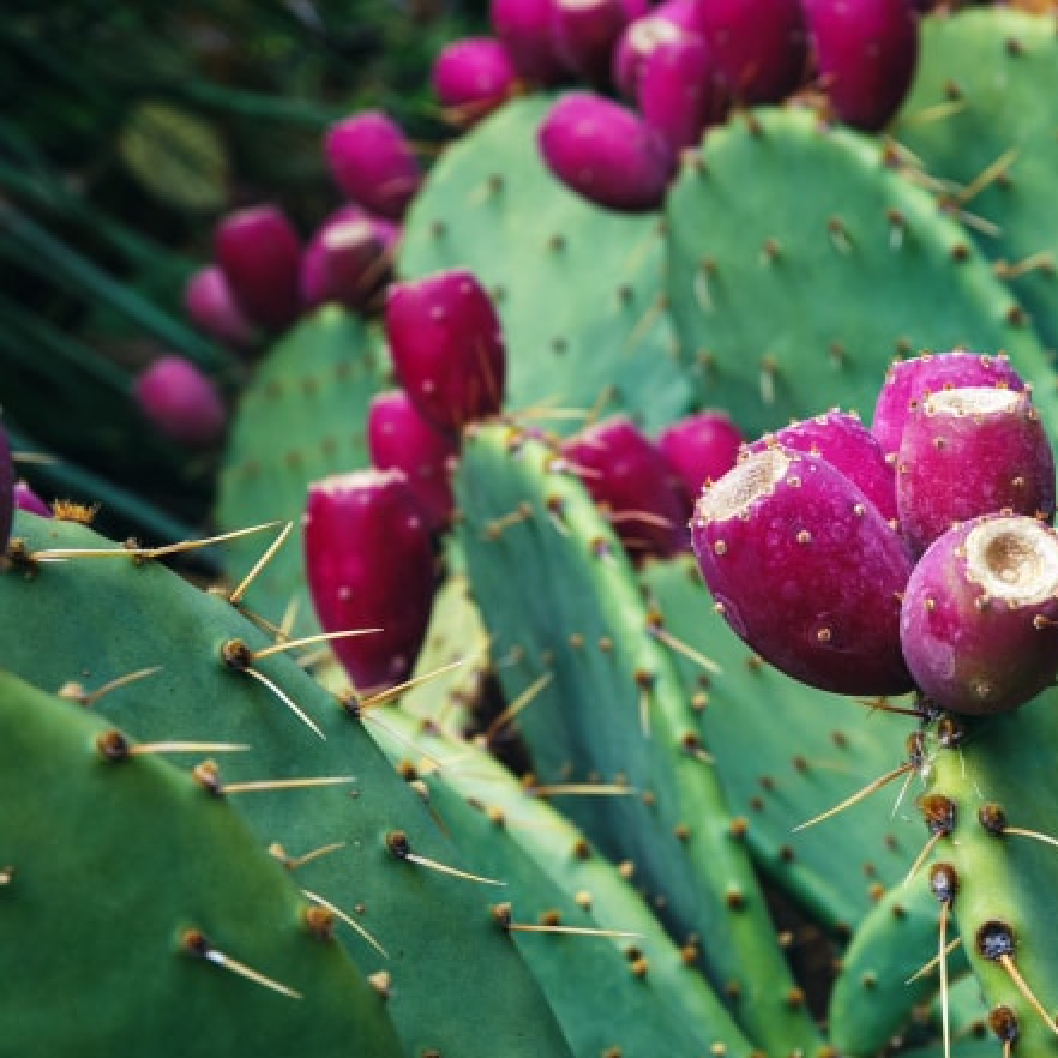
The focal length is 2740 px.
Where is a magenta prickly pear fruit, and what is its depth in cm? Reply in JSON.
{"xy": [804, 572], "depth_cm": 58.2}
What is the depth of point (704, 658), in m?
0.863
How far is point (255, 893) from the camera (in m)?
0.547
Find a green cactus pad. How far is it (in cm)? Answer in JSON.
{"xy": [615, 716], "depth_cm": 81.6}
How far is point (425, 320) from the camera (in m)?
0.854
